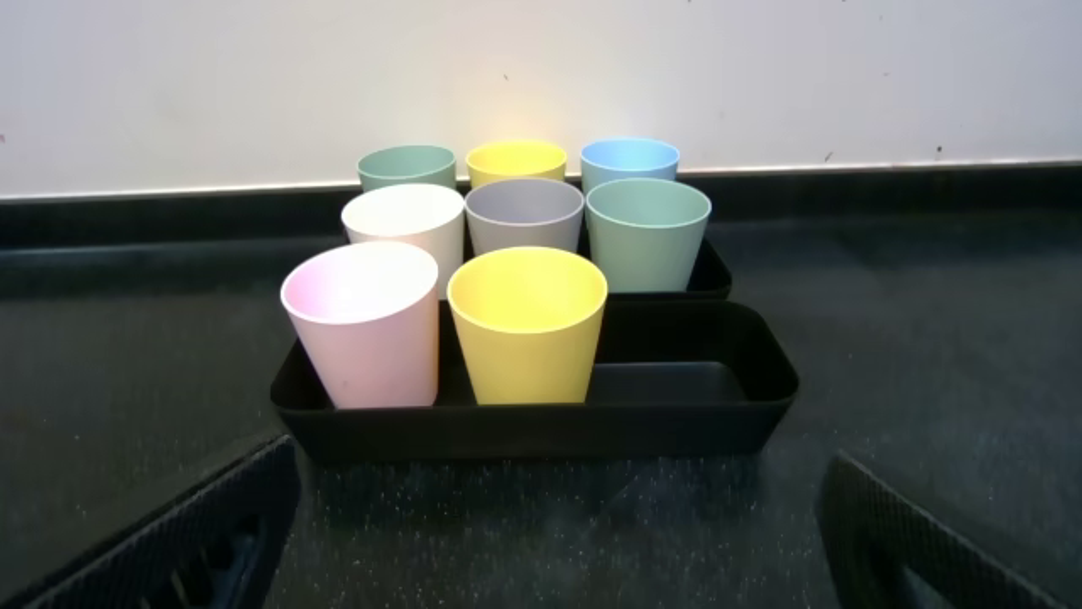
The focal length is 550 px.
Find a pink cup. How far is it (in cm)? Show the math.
Position in the image: (359, 293)
Opposite edges: (360, 244), (360, 406)
Apparent size = 406 - 244 = 162 px
Actual size ≈ 8.6 cm
Depth = focal length · actual size / apparent size = 550 · 8.6 / 162 = 29.2 cm
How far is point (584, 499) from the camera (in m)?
0.27
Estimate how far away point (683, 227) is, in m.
0.31
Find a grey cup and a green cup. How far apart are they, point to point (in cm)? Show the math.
Grey cup: pixel (524, 210), depth ≈ 37.0 cm
Green cup: pixel (648, 212), depth ≈ 36.0 cm
Offset across the image ≈ 8.1 cm
Depth offset = 37.0 - 36.0 = 1.0 cm
Total distance = √(offset across the image² + depth offset²) = √(8.1² + 1.0²) = 8.2 cm
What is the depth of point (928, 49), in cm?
43.9
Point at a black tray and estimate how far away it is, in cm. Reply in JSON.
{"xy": [694, 383], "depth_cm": 33.1}
